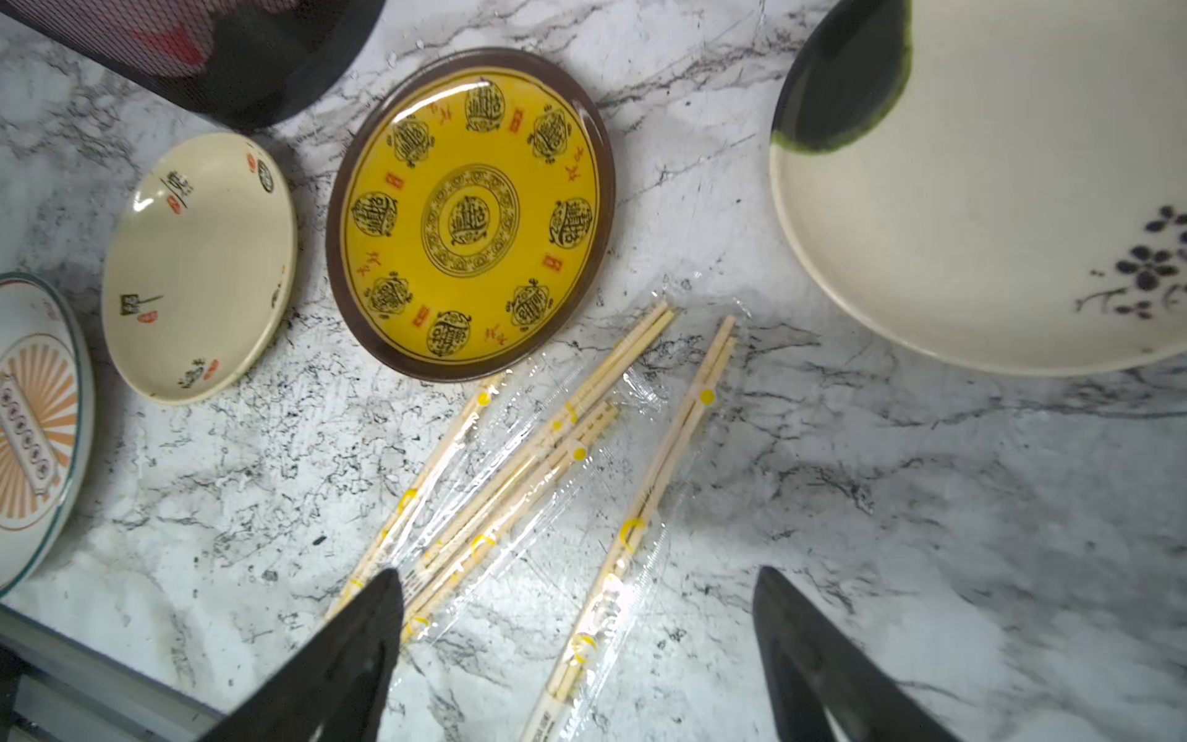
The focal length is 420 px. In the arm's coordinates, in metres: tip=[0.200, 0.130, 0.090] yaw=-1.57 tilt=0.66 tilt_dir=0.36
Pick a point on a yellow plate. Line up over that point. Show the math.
Yellow plate: pixel (472, 202)
Spot straight below the gripper: (633, 520)
Offset right in the picture ≈ -0.081 m
Offset up in the picture ≈ 0.142 m
Picture right, in the arm's axes = (cos(yaw), sin(yaw)) = (cos(-1.57), sin(-1.57)) = (0.001, -1.000)
Picture up, in the arm's axes = (-sin(yaw), cos(yaw)) = (1.000, 0.001)
Move = offset right × picture right + offset up × picture up = -0.081 × (0.001, -1.000) + 0.142 × (1.000, 0.001) = (0.142, 0.081) m
Target = tip + move = (0.200, 0.130) + (0.142, 0.081) = (0.342, 0.211) m
Length of the move = √(0.142² + 0.081²) = 0.163 m
Lined up to begin with (within 0.02 m)? 0.163 ≥ 0.02, so no
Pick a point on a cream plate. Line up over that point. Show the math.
Cream plate: pixel (204, 243)
Spot straight below the gripper: (633, 520)
Offset right in the picture ≈ -0.273 m
Offset up in the picture ≈ 0.142 m
Picture right, in the arm's axes = (cos(yaw), sin(yaw)) = (cos(-1.57), sin(-1.57)) = (0.001, -1.000)
Picture up, in the arm's axes = (-sin(yaw), cos(yaw)) = (1.000, 0.001)
Move = offset right × picture right + offset up × picture up = -0.273 × (0.001, -1.000) + 0.142 × (1.000, 0.001) = (0.142, 0.273) m
Target = tip + move = (0.200, 0.130) + (0.142, 0.273) = (0.342, 0.403) m
Length of the move = √(0.142² + 0.273²) = 0.308 m
Lined up to begin with (within 0.02 m)? 0.308 ≥ 0.02, so no
